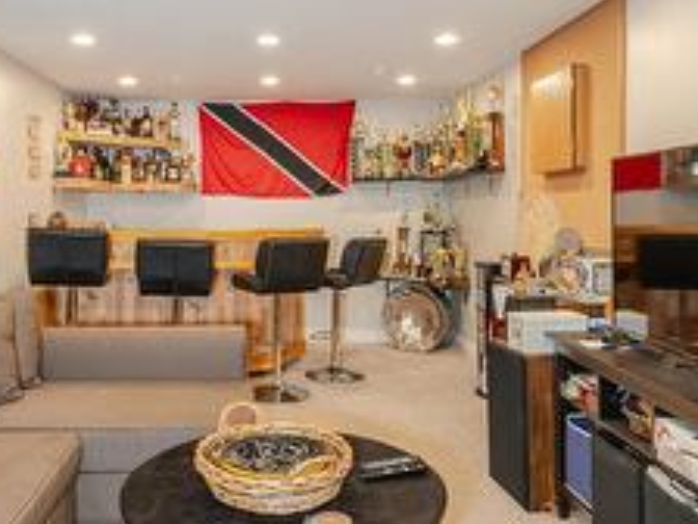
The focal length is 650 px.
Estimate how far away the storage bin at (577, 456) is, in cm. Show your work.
Opposite edges: (578, 414), (578, 504)
Physical size parallel to the image plane: about 36.6 cm
Apparent size = 504 - 414 = 90 px
Depth = focal length * physical size / apparent size = 650 * 36.6 / 90 = 264.3 cm
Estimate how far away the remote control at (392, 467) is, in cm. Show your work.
Opposite edges: (355, 473), (425, 462)
Physical size parallel to the image plane: about 21.8 cm
Apparent size = sqrt((425 - 355)^2 + (473 - 462)^2) = 71 px
Depth = focal length * physical size / apparent size = 650 * 21.8 / 71 = 199.6 cm
